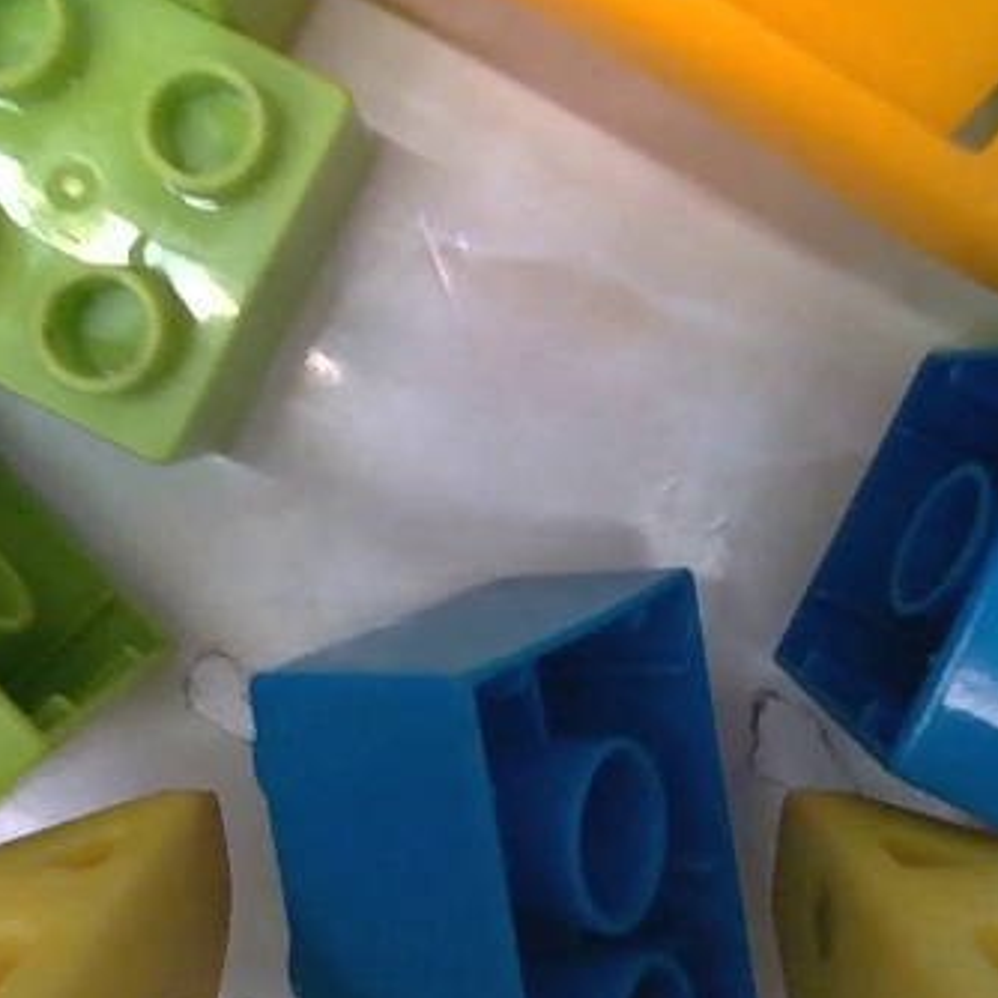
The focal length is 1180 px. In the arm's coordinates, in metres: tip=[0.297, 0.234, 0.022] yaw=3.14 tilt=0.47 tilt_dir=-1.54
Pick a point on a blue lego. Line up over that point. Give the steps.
Blue lego: at (497, 847)
Where the gripper would land: (504, 851)
Error right in the picture: about 0.000 m
Error up in the picture: about 0.008 m
Picture right, in the arm's axes = (cos(yaw), sin(yaw)) = (cos(3.14), sin(3.14)) = (-1.000, 0.002)
Picture up, in the arm's axes = (-sin(yaw), cos(yaw)) = (-0.002, -1.000)
Move = error right * picture right + error up * picture up = 0.000 * (-1.000, 0.002) + 0.008 * (-0.002, -1.000) = (0.000, -0.008) m
Goal = tip + move = (0.297, 0.234) + (0.000, -0.008) = (0.297, 0.226) m
Length of the move = sqrt(0.000^2 + (-0.008)^2) = 0.008 m
Lined up already (within 0.02 m)? 0.008 < 0.02, so yes
